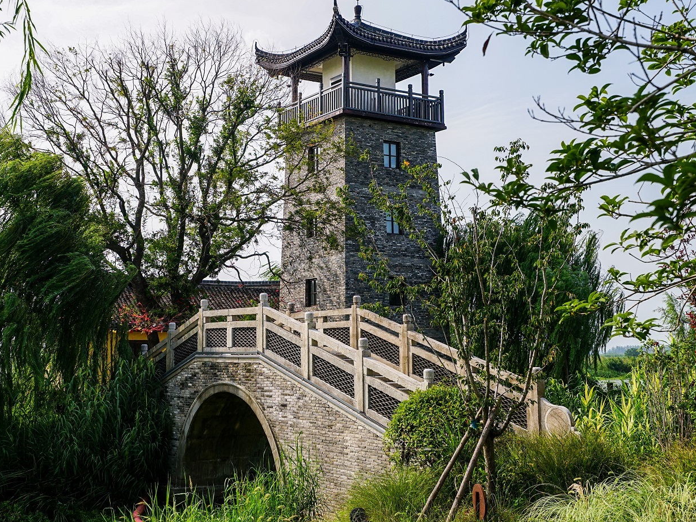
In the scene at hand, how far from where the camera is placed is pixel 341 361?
9672 mm

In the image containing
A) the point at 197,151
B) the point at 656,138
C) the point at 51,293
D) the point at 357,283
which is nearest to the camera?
the point at 656,138

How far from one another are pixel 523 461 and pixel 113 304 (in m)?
7.74

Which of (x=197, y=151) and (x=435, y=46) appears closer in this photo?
(x=197, y=151)

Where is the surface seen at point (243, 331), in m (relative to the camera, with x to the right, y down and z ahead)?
(-1.68, 1.13, 12.01)

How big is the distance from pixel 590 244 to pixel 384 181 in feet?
16.7

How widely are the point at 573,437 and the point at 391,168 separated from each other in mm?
13240

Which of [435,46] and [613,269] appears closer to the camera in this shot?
[613,269]

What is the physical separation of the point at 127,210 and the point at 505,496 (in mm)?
10471

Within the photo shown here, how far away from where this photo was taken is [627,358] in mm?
24157

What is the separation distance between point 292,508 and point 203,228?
24.4ft

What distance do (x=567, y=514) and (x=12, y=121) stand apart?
171 inches

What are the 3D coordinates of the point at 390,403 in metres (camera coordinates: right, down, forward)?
(0.49, 1.67, 9.03)

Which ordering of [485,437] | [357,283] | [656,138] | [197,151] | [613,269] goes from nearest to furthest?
[656,138]
[613,269]
[485,437]
[197,151]
[357,283]

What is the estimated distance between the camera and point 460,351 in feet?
21.8

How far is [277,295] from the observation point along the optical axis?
19.0m

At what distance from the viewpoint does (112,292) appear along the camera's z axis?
473 inches

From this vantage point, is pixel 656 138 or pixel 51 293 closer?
pixel 656 138

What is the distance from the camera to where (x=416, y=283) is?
19056mm

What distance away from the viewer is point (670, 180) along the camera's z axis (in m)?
1.84

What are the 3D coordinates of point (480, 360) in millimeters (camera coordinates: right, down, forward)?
(1463, 1105, 8591)

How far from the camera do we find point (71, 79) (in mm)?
14446

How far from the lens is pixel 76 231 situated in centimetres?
1199
